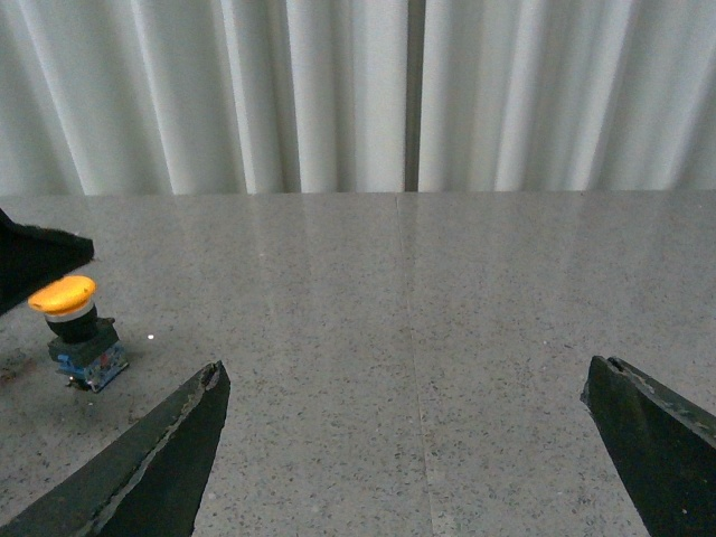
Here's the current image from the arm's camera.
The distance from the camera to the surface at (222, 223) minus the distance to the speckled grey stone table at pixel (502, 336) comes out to 0.207 m.
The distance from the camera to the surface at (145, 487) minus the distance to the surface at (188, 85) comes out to -0.551 m.
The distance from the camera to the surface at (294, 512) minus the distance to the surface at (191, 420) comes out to 0.158 m.
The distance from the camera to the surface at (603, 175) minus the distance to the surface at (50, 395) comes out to 0.369 m.
